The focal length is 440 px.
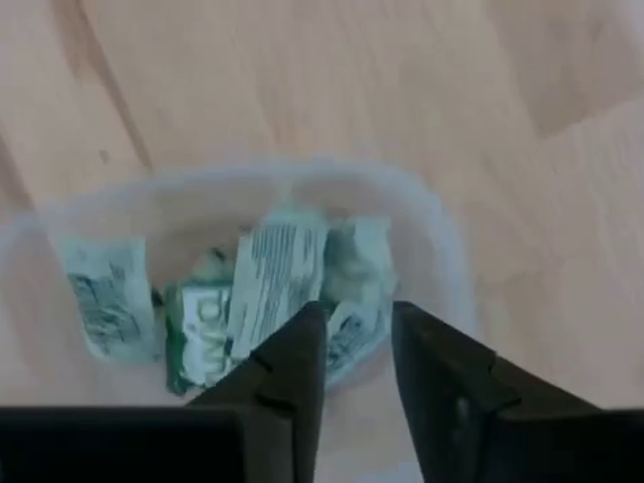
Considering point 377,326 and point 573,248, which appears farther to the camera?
point 573,248

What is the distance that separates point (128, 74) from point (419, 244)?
13.1cm

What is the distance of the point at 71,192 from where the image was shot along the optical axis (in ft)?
0.54

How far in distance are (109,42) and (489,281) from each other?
17.5cm

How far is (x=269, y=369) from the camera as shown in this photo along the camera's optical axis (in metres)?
0.07

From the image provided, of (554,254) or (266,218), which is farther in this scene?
(554,254)

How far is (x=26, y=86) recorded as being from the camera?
6.34 inches

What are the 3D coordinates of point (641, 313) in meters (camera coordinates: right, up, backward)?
(0.133, -0.030, -0.179)

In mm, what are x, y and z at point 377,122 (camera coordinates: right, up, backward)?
(22, 46, -168)

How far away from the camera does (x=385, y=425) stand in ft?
0.55

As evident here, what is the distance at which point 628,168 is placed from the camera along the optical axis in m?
0.18

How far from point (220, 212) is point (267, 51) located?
0.06m

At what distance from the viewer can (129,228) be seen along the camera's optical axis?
0.17 meters

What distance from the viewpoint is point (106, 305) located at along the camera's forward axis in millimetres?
150

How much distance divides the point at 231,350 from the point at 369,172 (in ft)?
0.28

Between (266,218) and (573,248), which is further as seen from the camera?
(573,248)

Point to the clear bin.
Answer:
(447,269)

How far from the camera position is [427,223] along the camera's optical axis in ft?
0.57
